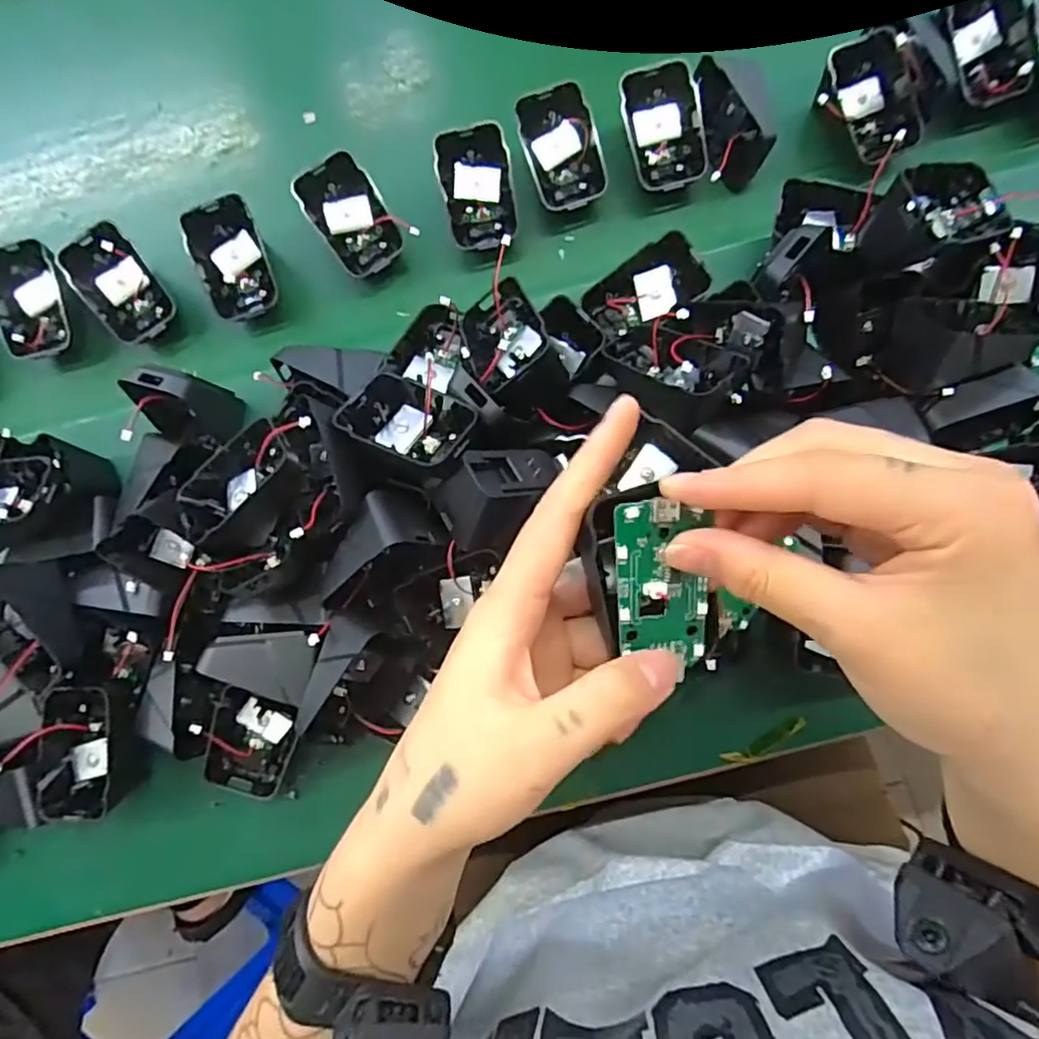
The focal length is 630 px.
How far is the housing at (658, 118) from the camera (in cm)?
38.8
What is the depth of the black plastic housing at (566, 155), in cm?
38.9
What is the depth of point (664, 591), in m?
0.203
